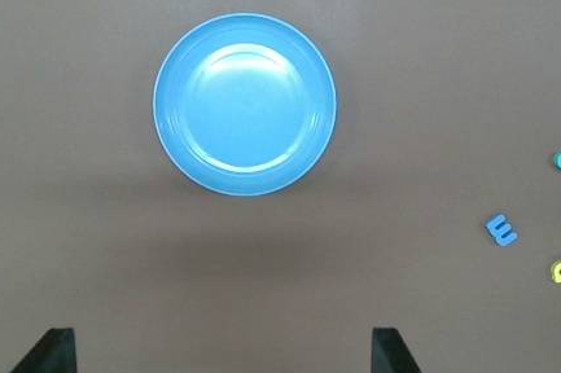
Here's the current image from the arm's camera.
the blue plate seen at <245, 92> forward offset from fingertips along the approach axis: 40.3 cm
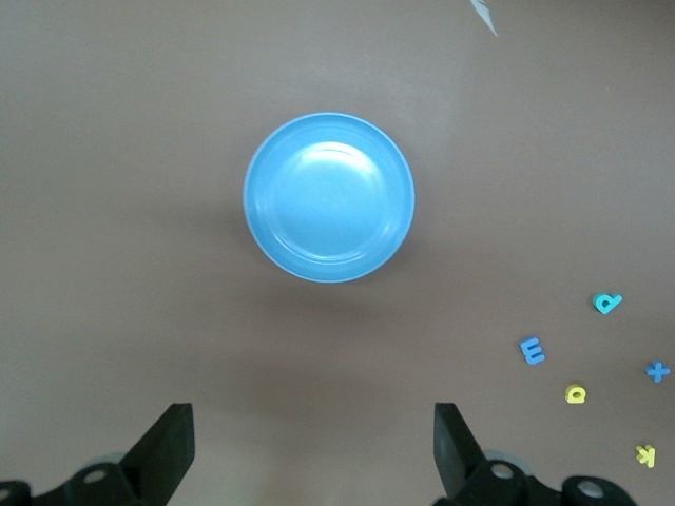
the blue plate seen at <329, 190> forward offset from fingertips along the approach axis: 33.6 cm
